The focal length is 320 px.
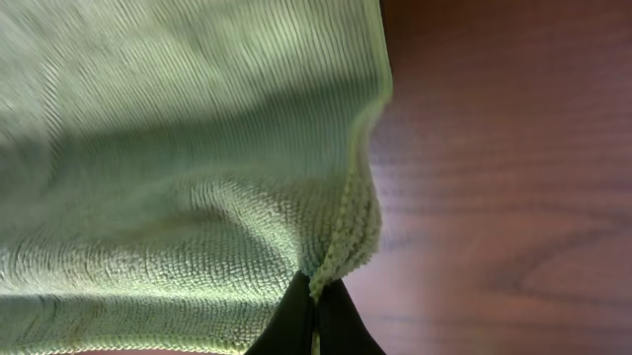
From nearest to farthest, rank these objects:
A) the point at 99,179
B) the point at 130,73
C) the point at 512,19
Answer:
the point at 512,19 → the point at 130,73 → the point at 99,179

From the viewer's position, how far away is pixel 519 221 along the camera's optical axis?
14.0 centimetres

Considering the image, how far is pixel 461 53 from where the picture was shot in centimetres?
11.0

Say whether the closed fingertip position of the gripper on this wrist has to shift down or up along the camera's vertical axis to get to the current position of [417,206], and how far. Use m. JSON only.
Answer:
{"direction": "up", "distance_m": 0.021}

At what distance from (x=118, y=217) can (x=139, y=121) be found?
4.5cm

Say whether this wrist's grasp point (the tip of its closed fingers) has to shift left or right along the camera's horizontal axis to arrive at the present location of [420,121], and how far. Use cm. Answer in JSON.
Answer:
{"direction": "right", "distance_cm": 4.2}

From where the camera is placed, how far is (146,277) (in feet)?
0.41

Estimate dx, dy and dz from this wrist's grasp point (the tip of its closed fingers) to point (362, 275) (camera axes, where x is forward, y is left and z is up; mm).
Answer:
(76, -27, -18)

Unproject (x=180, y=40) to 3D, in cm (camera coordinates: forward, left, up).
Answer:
(11.5, 4.8, 4.9)

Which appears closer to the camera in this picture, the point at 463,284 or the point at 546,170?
the point at 546,170

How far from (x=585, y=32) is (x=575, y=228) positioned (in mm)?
83

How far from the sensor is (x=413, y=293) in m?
0.17

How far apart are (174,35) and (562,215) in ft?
0.56

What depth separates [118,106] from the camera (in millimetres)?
132

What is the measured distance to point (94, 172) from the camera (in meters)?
0.15

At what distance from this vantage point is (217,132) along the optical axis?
130mm

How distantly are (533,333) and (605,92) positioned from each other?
13.6cm

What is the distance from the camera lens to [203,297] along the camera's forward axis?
0.13 m

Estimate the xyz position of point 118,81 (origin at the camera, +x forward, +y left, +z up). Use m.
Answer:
(0.126, 0.078, 0.038)

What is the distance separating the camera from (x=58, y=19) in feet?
0.39

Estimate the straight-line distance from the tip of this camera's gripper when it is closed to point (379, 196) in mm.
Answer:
63

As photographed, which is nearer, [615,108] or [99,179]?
[615,108]

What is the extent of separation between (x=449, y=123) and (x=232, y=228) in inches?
3.63

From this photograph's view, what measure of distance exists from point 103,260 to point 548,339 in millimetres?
230

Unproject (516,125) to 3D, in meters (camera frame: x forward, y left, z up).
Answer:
(0.119, -0.076, 0.019)

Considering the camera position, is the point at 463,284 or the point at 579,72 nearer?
the point at 579,72

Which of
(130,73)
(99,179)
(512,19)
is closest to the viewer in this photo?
(512,19)
